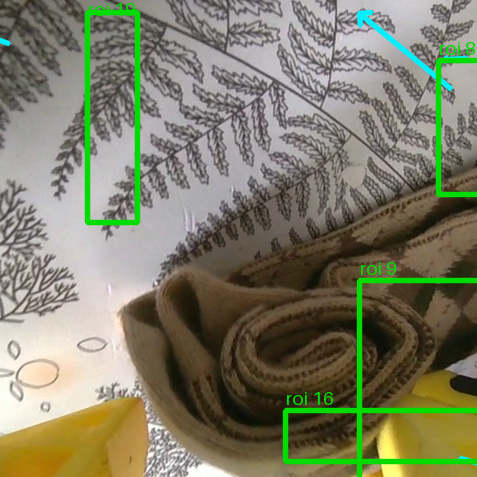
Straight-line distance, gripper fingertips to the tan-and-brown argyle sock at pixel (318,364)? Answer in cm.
2 cm.
